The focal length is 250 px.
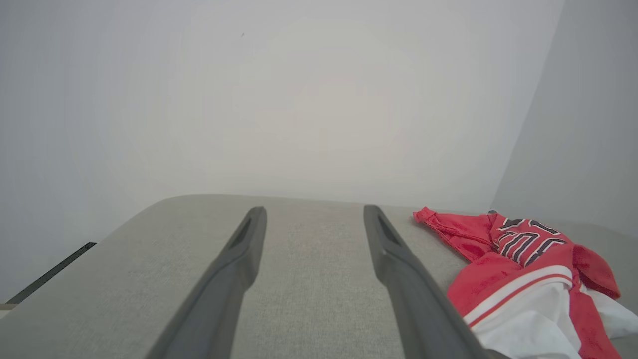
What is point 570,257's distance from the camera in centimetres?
25.2

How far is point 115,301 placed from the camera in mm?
269

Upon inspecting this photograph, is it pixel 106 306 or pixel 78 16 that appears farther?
pixel 78 16

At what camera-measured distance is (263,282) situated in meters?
0.301

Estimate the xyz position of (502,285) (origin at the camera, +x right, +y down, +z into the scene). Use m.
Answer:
(0.192, 0.115, 0.248)

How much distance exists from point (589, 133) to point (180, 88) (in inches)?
46.34

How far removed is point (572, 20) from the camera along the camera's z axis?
579 millimetres

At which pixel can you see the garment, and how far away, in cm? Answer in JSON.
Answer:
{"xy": [528, 269], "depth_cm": 24.8}

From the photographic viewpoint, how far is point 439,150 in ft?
2.318

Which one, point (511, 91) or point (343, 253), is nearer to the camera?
point (343, 253)

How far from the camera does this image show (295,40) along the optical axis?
0.598 m

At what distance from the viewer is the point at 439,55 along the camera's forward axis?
611mm

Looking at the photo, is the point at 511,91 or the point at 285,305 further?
the point at 511,91

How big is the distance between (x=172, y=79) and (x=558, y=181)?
1179 mm

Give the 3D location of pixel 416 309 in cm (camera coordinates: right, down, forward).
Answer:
(2.5, 3.4, 6.2)

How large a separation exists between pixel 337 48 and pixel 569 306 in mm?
615

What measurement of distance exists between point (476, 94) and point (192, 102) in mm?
765

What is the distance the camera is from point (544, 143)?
2.312ft
